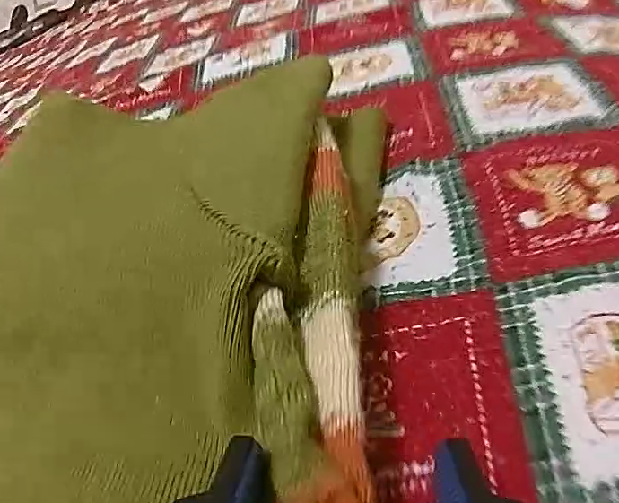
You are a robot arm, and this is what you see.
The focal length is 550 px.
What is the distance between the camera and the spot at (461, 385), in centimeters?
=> Measured from the camera, the spot at (461, 385) is 15.5 centimeters away.
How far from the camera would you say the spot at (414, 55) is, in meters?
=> The estimated depth of the spot at (414, 55) from the camera is 0.372 meters.
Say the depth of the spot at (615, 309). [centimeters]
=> The range from the camera to the spot at (615, 309) is 16.0 centimeters.
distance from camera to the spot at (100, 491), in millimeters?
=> Seen from the camera, the spot at (100, 491) lies at a depth of 133 millimeters.
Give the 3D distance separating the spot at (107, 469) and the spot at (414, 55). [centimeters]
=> The spot at (414, 55) lies at a distance from the spot at (107, 469) of about 33.4 centimeters.
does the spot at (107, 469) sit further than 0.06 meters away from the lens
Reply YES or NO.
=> YES
